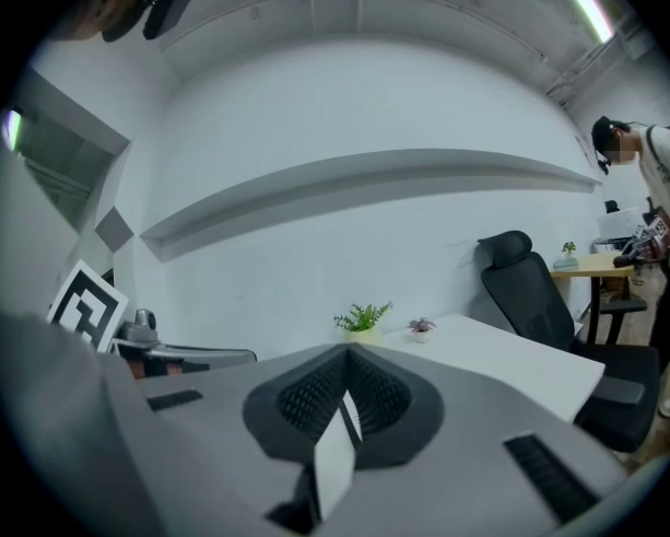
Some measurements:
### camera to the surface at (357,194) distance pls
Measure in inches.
27.6 in

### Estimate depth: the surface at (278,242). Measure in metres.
0.710 m

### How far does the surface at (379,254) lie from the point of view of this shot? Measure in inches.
27.1 in

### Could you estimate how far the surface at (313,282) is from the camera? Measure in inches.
27.4 in

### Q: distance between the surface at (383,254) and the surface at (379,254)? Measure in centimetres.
1.4 cm

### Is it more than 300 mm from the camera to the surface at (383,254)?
Yes

